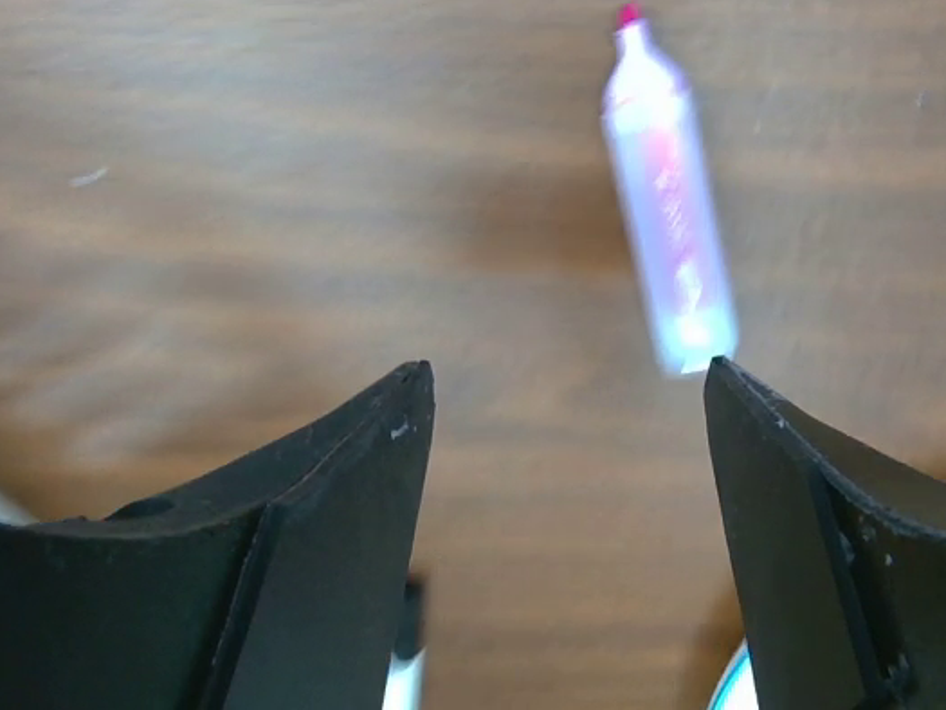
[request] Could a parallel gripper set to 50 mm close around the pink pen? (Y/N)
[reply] Y.
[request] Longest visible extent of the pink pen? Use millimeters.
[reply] Somewhere around 103 mm.
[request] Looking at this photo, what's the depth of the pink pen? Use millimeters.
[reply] 187 mm from the camera.
